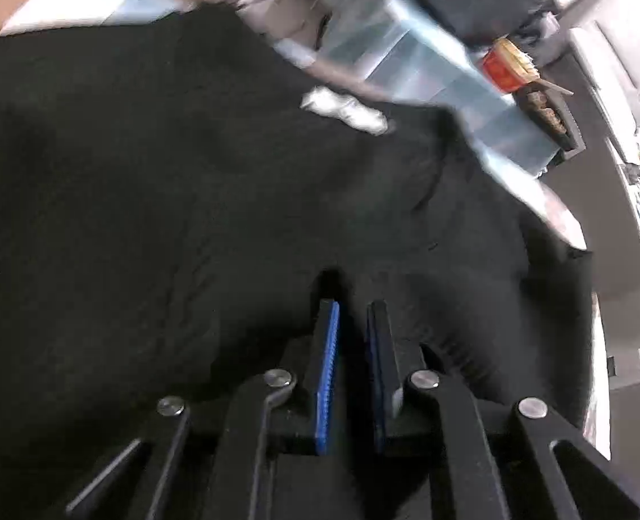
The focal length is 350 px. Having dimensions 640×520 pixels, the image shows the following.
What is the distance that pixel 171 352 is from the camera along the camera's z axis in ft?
0.38

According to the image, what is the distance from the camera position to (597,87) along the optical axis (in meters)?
1.56

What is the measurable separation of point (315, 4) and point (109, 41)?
1205mm

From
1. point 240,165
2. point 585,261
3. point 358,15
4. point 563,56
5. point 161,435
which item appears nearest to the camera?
point 161,435

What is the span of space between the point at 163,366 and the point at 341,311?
7.5 cm

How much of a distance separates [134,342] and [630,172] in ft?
3.48

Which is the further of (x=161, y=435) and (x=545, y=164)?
(x=545, y=164)

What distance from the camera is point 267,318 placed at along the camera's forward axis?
0.13 meters

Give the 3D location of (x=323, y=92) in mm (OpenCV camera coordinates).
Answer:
(1, -106, 205)

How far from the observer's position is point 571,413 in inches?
7.17

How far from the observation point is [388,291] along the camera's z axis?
166 mm

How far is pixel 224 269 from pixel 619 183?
2.855 feet

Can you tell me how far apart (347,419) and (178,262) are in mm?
88

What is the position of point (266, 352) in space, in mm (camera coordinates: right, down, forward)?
(-20, 35, 126)

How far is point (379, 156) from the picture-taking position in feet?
0.69

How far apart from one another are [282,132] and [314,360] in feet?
0.42

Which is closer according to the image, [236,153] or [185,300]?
[185,300]

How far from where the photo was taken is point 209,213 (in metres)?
0.14

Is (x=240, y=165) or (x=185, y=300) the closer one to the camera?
(x=185, y=300)

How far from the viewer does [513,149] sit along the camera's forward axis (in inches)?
32.38

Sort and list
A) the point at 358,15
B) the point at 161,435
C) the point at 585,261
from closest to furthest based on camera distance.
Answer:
the point at 161,435 → the point at 585,261 → the point at 358,15

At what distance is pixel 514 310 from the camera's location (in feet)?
0.68

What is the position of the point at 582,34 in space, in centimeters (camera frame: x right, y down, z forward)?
(192.8, -163.1, 162.5)
